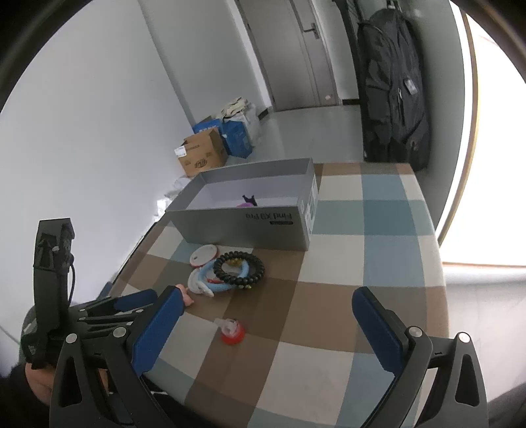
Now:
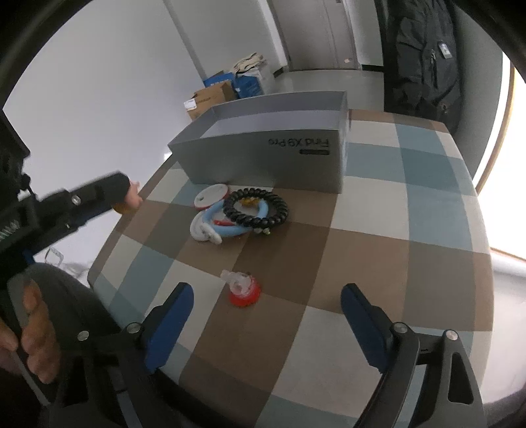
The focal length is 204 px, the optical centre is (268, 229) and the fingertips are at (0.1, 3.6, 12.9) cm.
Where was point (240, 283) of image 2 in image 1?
[229, 327]
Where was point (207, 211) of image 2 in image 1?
[200, 270]
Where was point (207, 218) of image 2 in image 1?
[201, 277]
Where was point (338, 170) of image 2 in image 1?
[302, 234]
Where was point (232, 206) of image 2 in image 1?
[220, 268]
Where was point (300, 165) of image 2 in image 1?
[272, 231]
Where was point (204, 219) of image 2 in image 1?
[199, 277]
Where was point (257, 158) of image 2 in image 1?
[238, 227]
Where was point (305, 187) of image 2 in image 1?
[278, 247]
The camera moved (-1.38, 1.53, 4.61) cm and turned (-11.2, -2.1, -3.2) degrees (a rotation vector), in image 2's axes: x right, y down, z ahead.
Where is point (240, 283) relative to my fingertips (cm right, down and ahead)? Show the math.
In image 1: (229, 327)
Lens distortion: too large to triangulate
Estimated depth ~ 12.7 cm
Right of the camera = (x - centre x) * depth / focal length = (240 - 268) * 12.7 / 204 = -1.7 cm
Down from the camera = (y - centre y) * depth / focal length = (283 - 229) * 12.7 / 204 = 3.4 cm
Offset = (right, down, depth) - fingertips = (-1.7, 3.4, 12.7) - (0.1, 3.6, 12.9) = (-1.8, -0.2, -0.2) cm
If I closed now, would that point be between the fingertips? yes
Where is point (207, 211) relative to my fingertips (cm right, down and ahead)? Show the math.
In image 1: (200, 270)
Lens distortion: too large to triangulate
Estimated depth ~ 18.3 cm
Right of the camera ~ -5.7 cm
Down from the camera ~ -1.6 cm
Offset = (right, down, depth) - fingertips = (-5.7, -1.6, 18.3) - (0.1, 3.6, 12.9) = (-5.8, -5.2, 5.4) cm
If I closed now, would that point be between the fingertips? no
